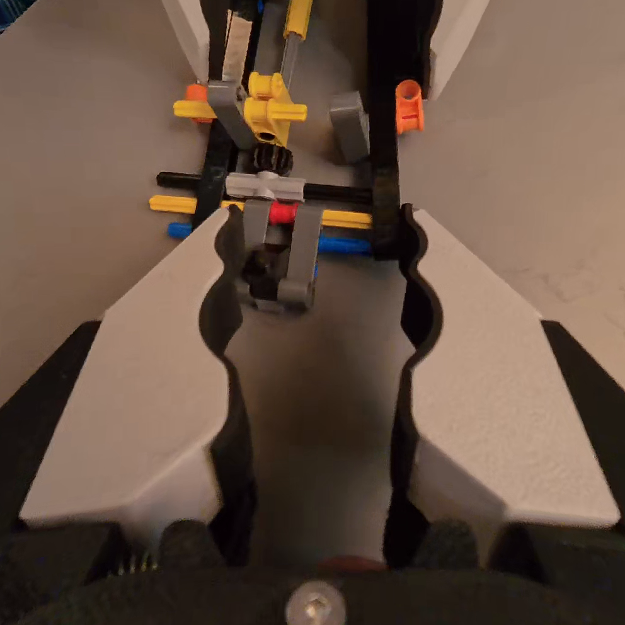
Where along the depth axis is the spot at <440, 3>, counting from the camera?
A: 119 millimeters
B: 73 millimeters
Answer: A
Tell me the distance between the spot at <615, 231> and the spot at <123, 342>.
A: 548 millimeters
B: 281 millimeters
C: 144 millimeters
Answer: C
How much further from the lens than the spot at <216, 441> is the spot at <84, 94>?
A: 25 millimeters
B: 49 millimeters
C: 186 millimeters
D: 95 millimeters
Answer: D
